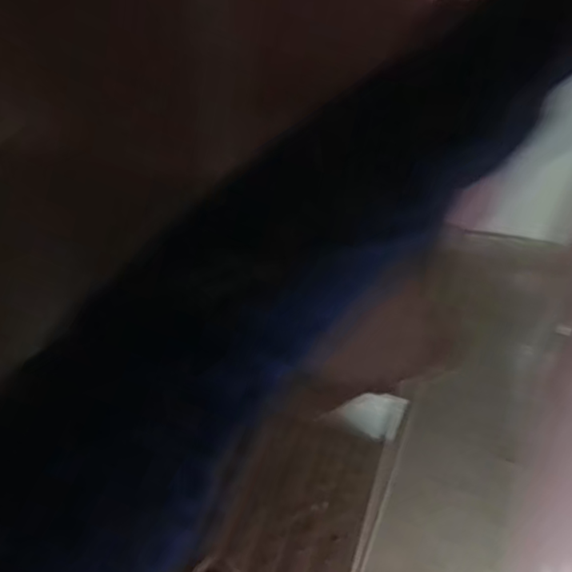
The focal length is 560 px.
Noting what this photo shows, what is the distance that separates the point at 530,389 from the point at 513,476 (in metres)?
0.383

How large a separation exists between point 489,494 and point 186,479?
148.0cm

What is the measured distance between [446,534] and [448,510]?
0.063m

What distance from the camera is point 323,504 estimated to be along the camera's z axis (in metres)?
1.199

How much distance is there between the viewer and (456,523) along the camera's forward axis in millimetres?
1497

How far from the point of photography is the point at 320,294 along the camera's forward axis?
0.291 m

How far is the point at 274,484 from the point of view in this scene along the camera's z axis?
121.2 cm

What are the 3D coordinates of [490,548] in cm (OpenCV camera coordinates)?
(53.4, 69.1, 144.1)

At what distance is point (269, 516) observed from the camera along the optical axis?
1166 millimetres

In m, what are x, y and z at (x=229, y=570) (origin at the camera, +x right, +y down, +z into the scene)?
(-0.115, 0.584, 1.070)

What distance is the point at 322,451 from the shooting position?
1262mm

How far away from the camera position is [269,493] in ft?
3.923

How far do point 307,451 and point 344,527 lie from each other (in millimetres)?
186

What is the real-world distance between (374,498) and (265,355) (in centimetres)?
105.3

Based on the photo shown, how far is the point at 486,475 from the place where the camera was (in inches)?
61.17

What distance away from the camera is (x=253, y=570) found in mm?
1081

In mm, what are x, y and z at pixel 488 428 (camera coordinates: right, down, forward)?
(576, 416, 1625)

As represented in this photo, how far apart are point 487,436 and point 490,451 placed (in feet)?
0.153
